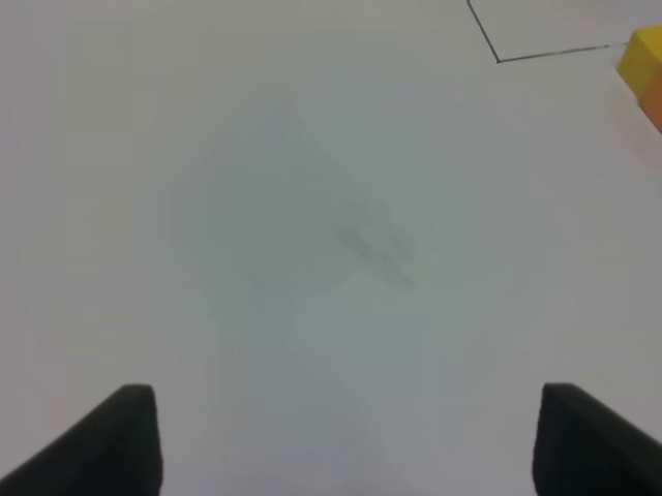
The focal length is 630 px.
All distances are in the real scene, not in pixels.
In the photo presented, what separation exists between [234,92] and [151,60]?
0.082 m

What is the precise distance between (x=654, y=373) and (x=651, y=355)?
1.0cm

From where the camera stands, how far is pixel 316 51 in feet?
1.681

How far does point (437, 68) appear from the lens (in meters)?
0.494

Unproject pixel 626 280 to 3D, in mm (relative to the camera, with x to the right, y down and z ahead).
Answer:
(177, 22, 380)

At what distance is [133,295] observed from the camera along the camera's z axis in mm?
390

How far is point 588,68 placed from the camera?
1.589 feet

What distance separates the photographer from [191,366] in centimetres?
36.1

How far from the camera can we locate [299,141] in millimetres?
457

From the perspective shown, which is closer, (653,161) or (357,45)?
(653,161)

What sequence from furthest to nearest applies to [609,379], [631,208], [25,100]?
[25,100] > [631,208] > [609,379]

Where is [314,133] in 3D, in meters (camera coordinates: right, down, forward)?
(-0.011, -0.081, 0.461)

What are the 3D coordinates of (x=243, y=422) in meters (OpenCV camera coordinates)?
(-0.047, 0.096, 0.341)

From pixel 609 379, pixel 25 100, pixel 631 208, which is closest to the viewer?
pixel 609 379

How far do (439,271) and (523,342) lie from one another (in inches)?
2.56

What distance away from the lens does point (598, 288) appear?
37.8 cm

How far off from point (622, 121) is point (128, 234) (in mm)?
352

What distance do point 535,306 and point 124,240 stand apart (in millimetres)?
262

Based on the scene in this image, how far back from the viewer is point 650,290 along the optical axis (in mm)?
375

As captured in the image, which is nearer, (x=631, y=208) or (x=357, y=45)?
(x=631, y=208)

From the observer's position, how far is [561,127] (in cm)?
45.3

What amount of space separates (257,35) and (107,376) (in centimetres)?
30.7

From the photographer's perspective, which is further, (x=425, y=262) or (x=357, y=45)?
(x=357, y=45)
